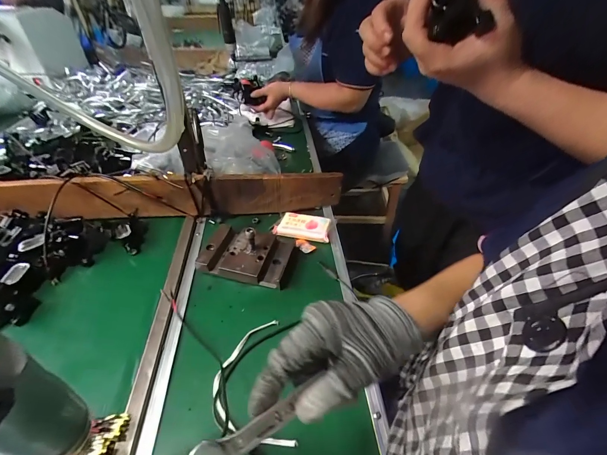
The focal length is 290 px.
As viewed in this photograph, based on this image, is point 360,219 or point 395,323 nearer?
point 395,323

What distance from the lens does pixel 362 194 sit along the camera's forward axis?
141.7 cm

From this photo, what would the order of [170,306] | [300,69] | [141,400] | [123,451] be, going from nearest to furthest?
[123,451]
[141,400]
[170,306]
[300,69]

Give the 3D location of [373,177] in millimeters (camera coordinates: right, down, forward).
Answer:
(266, -191, 1120)

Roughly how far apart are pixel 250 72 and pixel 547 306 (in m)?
1.253

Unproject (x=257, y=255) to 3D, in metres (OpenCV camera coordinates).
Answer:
(-0.079, 0.047, 0.501)

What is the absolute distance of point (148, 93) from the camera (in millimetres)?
907

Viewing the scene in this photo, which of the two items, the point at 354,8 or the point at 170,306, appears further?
the point at 354,8

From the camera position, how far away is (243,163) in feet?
1.807

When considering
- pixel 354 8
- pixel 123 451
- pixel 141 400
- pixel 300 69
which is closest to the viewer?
pixel 123 451

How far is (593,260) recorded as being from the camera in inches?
6.61

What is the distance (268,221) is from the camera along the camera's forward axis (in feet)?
2.025

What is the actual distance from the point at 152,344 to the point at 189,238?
0.210m

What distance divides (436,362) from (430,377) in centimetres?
1.3

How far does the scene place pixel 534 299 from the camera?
0.617 ft

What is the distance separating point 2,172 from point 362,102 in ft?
2.973

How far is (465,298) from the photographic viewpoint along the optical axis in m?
0.250

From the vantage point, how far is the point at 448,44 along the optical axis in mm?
247

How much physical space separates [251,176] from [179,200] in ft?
0.480

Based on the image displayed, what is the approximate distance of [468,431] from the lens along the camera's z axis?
0.159 meters

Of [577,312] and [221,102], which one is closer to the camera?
[577,312]

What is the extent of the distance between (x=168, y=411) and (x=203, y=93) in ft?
3.186

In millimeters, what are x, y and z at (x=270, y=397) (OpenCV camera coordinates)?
(-23, 118, 204)
